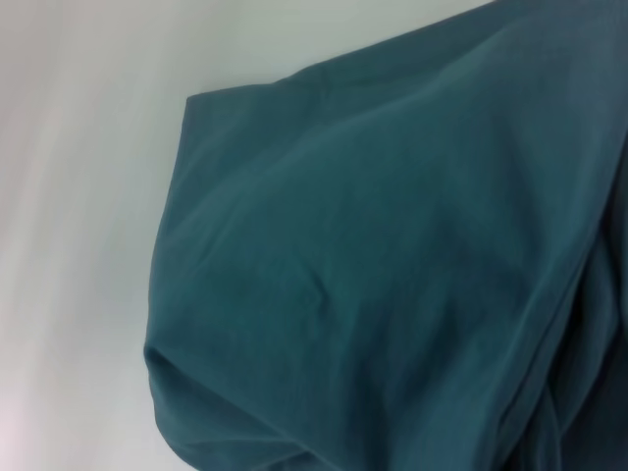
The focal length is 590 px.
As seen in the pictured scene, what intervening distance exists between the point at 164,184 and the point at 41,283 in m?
0.156

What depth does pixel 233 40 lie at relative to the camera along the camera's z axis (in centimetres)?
40.8

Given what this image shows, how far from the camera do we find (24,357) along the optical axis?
0.484 m

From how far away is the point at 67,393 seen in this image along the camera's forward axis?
0.440m

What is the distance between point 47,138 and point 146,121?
0.455ft

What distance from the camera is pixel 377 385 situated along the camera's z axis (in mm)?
227

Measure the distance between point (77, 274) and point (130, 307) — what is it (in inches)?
2.97

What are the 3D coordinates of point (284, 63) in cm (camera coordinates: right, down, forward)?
(-2.2, -11.0, 37.4)

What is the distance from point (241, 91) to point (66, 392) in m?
0.255

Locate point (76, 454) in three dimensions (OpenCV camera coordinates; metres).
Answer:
(-0.170, 0.151, 0.419)

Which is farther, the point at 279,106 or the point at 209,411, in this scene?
the point at 279,106

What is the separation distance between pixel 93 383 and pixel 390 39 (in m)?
0.305

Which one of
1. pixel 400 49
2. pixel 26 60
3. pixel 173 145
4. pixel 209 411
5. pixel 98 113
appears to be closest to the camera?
pixel 209 411

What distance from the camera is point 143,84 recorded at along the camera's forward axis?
1.514 ft

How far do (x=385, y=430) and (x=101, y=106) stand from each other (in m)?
0.381

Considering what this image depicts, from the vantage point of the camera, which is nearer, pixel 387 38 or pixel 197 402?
pixel 197 402

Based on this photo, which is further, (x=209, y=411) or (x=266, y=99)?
(x=266, y=99)

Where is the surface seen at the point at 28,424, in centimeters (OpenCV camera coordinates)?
(-22.3, 14.3, 46.1)

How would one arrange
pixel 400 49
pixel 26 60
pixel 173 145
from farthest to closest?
pixel 26 60 > pixel 173 145 > pixel 400 49

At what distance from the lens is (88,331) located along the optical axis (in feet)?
1.444

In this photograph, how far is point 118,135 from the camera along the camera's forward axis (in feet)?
1.536

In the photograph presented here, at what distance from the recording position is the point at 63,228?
488 millimetres

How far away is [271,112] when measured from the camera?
14.29 inches
